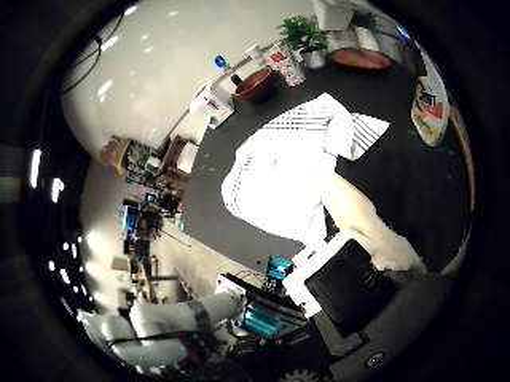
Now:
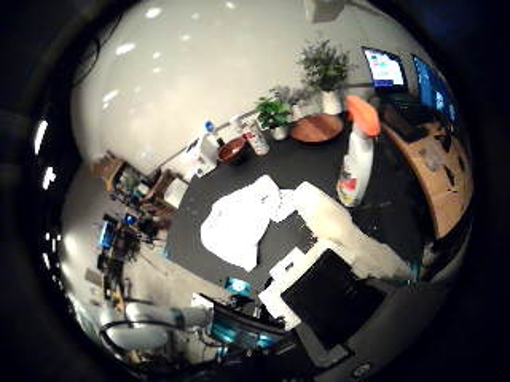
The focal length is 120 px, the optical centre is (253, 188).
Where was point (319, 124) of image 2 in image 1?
[363, 55]
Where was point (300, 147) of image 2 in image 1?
[345, 75]
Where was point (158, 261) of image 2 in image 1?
[180, 235]
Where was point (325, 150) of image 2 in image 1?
[379, 79]
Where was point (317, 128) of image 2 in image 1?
[362, 57]
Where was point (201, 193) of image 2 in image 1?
[218, 144]
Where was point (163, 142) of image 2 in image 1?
[167, 105]
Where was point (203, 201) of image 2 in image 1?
[222, 152]
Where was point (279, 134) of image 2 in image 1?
[316, 61]
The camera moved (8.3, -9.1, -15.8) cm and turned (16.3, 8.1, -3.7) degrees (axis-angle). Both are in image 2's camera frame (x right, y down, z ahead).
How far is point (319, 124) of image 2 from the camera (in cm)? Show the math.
Match in image 1: (363, 55)
Lens distortion: too large to triangulate
Depth ~ 50.3 cm
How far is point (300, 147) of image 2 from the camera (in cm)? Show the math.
Match in image 1: (345, 75)
Lens distortion: too large to triangulate
Depth ~ 52.9 cm
